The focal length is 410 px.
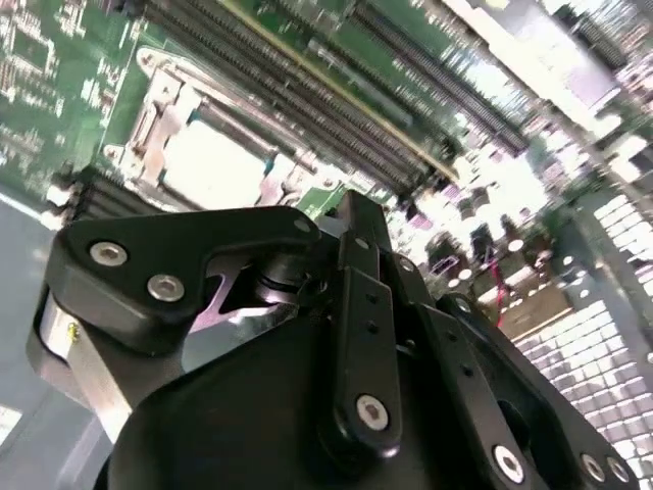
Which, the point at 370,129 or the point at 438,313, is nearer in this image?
the point at 438,313

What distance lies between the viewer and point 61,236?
7.3 cm

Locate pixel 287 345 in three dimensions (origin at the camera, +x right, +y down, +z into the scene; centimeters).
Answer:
(-0.7, 2.0, 8.0)

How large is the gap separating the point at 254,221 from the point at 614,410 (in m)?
0.15

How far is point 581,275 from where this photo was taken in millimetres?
181

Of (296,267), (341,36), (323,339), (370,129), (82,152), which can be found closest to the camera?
(323,339)

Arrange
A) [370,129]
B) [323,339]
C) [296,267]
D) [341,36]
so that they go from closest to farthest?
[323,339], [296,267], [341,36], [370,129]

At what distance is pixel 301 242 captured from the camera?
0.361 feet

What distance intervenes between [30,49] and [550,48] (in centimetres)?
20.5

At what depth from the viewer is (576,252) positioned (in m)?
0.19

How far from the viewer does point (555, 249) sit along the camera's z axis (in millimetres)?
200

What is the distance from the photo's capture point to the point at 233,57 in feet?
0.54

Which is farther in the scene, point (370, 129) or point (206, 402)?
point (370, 129)

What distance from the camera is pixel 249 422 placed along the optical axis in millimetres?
62

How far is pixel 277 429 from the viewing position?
2.50 inches

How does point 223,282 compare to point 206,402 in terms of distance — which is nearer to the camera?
point 206,402

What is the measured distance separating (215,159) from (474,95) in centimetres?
11.6

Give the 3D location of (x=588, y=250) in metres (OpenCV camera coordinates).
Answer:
(0.118, 0.004, 0.179)

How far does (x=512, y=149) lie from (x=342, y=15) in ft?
0.28

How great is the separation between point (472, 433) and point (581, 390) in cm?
12.3

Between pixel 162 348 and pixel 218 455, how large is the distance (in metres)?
0.03

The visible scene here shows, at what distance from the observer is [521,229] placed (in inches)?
7.93

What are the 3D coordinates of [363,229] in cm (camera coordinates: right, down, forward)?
(1.3, -0.4, 13.5)
